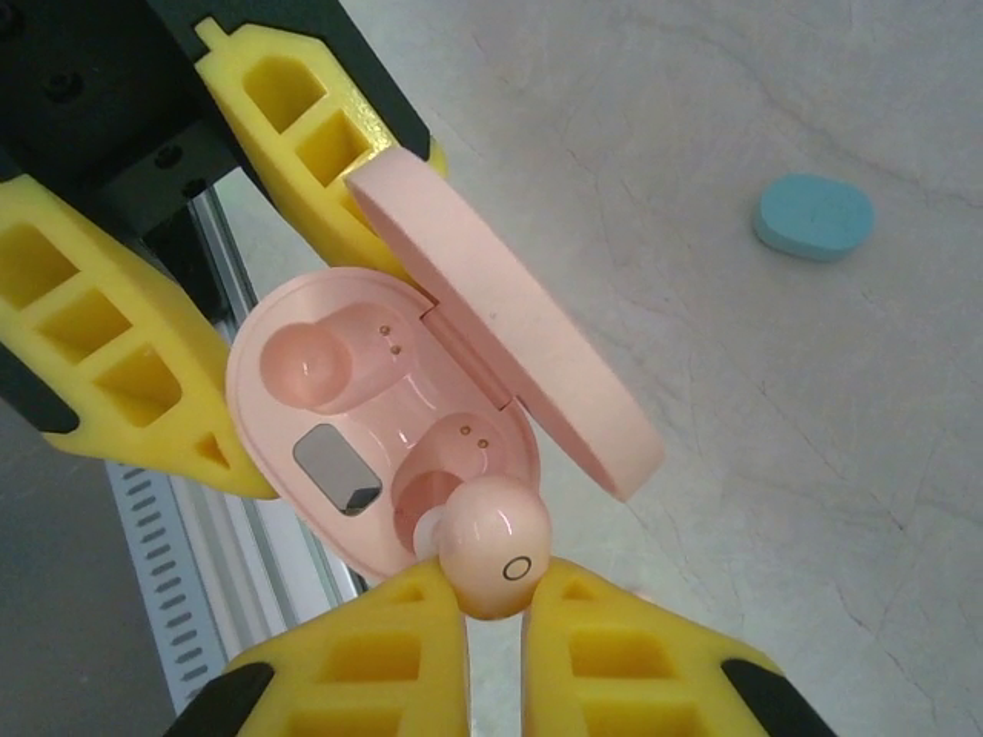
1. Of the two upright gridlines in a rule-of-thirds overlay, which one, left or right, is more distant from the light blue oval case at [810, 215]?
A: left
B: right
A
2. Which way must the camera pan, right or left, for the light blue oval case at [810, 215] to leave the frame without ever passing the middle?
A: left
B: right
A
